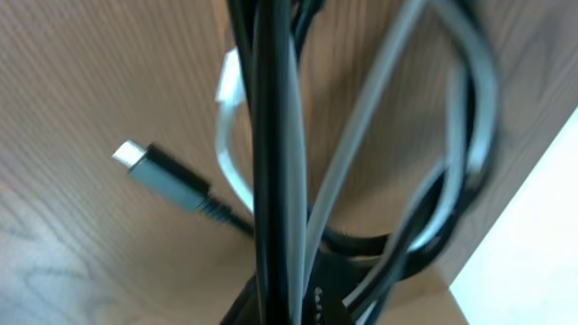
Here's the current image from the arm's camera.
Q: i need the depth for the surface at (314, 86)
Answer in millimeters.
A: 281
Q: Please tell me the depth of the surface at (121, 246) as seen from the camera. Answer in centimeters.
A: 36.0
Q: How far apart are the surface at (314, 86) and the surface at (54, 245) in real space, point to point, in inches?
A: 9.8
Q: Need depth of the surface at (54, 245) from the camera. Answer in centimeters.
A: 33.0
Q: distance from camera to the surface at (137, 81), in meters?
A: 0.235
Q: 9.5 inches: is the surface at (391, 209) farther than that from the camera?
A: Yes.
